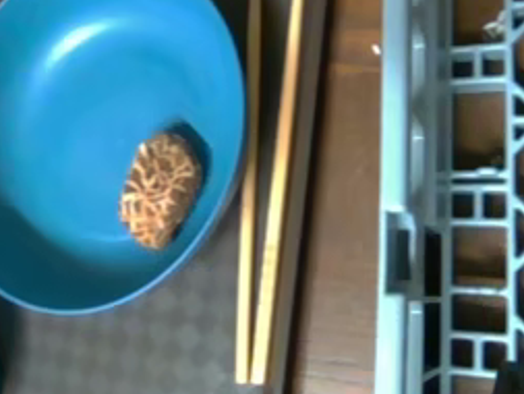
Straight-line distance, the bowl located at (x=100, y=65) to the brown food scrap located at (x=164, y=177): 0.101m.
Lengthwise, the brown food scrap located at (x=164, y=177) comes in at around 0.062m.
Of the two, the brown food scrap located at (x=164, y=177) and the bowl located at (x=100, y=65), the farther is the bowl.
The brown food scrap located at (x=164, y=177) measures 0.041m across.
